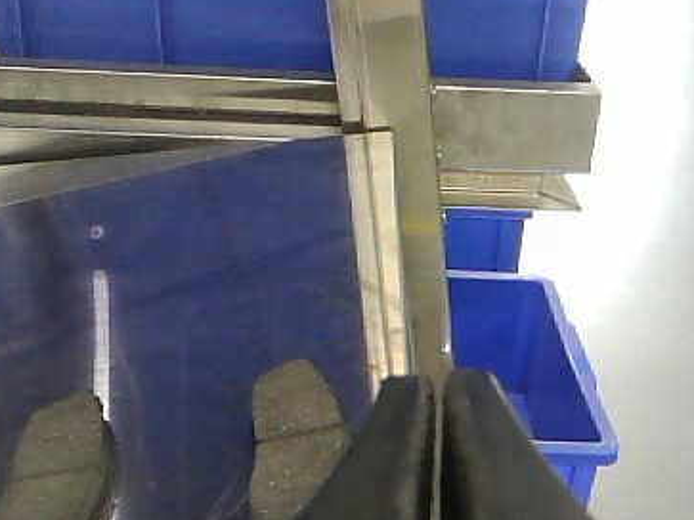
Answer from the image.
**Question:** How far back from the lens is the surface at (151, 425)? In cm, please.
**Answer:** It's roughly 36.7 cm from the lens.

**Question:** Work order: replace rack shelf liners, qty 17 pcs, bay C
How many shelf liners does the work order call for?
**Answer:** 17 pcs

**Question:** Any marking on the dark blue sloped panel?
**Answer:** A pale vertical stripe with a small ring above it

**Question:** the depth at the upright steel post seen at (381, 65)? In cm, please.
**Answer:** Roughly 60.9 cm from the viewpoint.

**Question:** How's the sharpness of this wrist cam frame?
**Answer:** Soft and a bit blurry

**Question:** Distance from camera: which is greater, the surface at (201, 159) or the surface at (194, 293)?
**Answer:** The farther one is the surface at (201, 159).

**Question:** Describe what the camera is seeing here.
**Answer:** A metal rack with blue plastic bins and a dark blue sloped panel, with dark gripper fingers along the bottom edge and pale floor at the right.

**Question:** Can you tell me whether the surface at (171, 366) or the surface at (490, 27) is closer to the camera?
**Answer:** The surface at (171, 366) is nearer.

